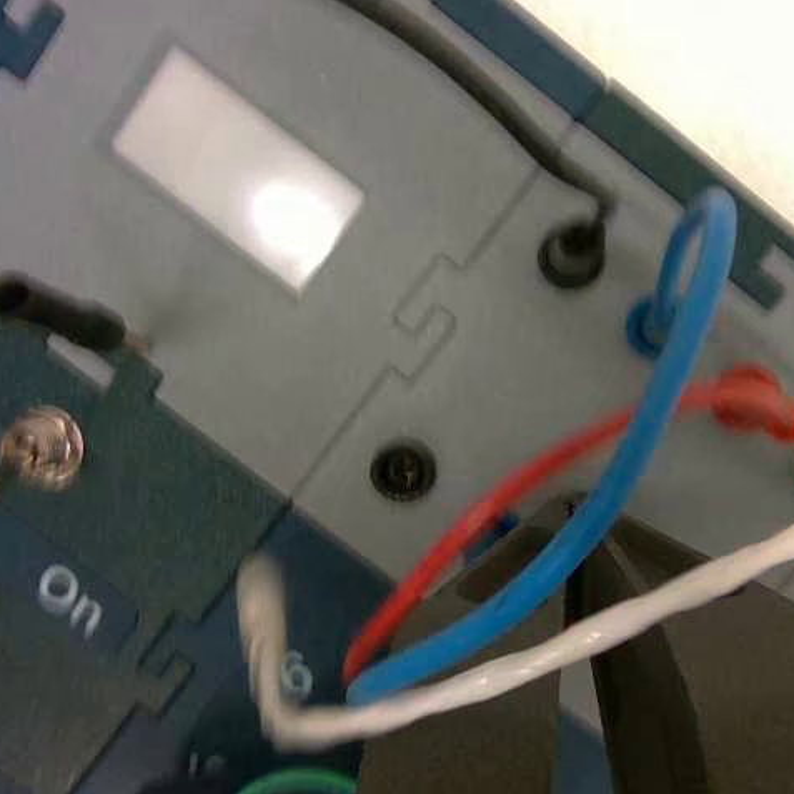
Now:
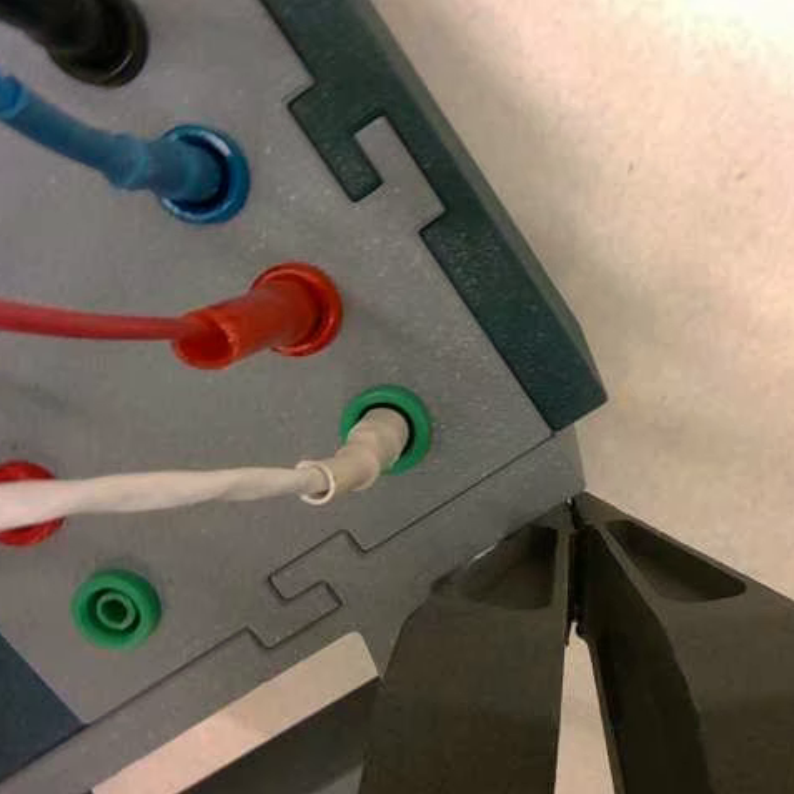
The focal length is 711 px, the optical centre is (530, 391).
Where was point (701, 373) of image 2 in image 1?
hidden
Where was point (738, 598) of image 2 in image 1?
on the gripper
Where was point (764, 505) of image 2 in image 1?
out of view
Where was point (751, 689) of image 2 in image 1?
on the gripper
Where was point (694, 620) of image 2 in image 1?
on the gripper
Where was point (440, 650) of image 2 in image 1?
on the gripper
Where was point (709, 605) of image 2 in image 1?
on the gripper
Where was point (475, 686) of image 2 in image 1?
on the gripper
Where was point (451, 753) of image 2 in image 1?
on the gripper
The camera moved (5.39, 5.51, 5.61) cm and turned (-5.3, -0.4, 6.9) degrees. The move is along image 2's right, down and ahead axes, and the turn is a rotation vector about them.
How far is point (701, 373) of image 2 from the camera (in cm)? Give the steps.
Same point in image 1: hidden, so can't triangulate
Depth by eye ≈ 19.1 cm
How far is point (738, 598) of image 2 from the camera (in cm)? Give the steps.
Same point in image 1: it moves with the camera, so can't triangulate
Depth by eye ≈ 8.8 cm
